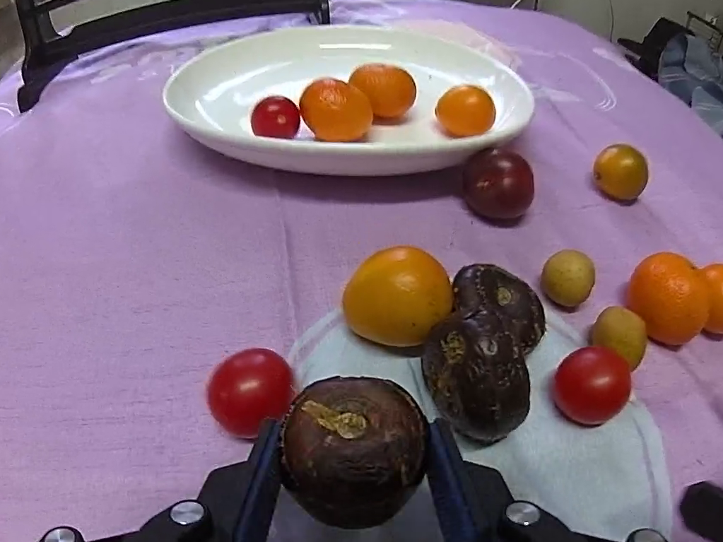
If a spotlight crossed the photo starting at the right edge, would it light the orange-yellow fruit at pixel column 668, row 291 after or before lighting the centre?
Before
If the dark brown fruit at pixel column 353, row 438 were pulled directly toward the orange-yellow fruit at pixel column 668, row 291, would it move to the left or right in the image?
Right
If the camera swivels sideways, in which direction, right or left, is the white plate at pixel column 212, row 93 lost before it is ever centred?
Right
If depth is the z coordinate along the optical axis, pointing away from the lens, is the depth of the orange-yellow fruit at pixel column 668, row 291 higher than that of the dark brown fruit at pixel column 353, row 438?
Yes
